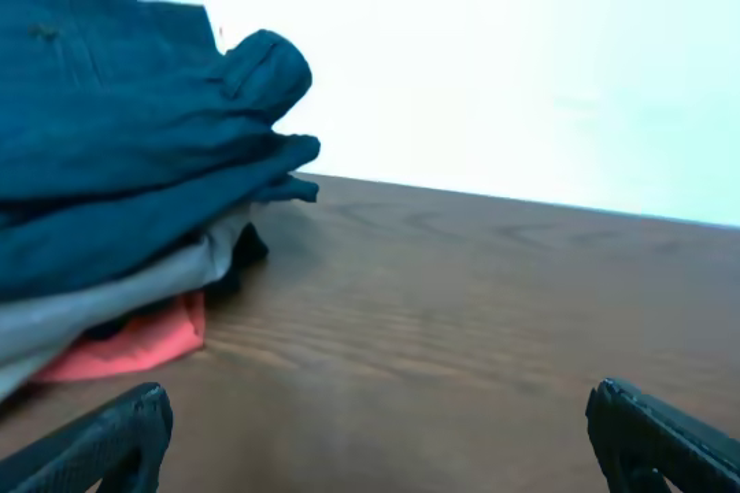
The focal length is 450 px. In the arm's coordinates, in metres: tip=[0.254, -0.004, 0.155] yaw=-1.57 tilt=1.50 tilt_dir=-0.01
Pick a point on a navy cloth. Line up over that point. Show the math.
Navy cloth: at (108, 138)
Going straight down, the gripper lands: below the image
Gap right in the image ≈ -0.129 m
Gap up in the image ≈ 0.139 m
Image right, in the arm's axes = (cos(yaw), sin(yaw)) = (cos(-1.57), sin(-1.57)) = (0.001, -1.000)
Image up, in the arm's axes = (-sin(yaw), cos(yaw)) = (1.000, 0.001)
Move = gap right * image right + gap up * image up = -0.129 * (0.001, -1.000) + 0.139 * (1.000, 0.001) = (0.139, 0.129) m
Goal = tip + move = (0.254, -0.004) + (0.139, 0.129) = (0.393, 0.125) m
Length of the move = sqrt(0.139^2 + 0.129^2) = 0.190 m
Already lined up (within 0.02 m)? 0.190 >= 0.02, so no
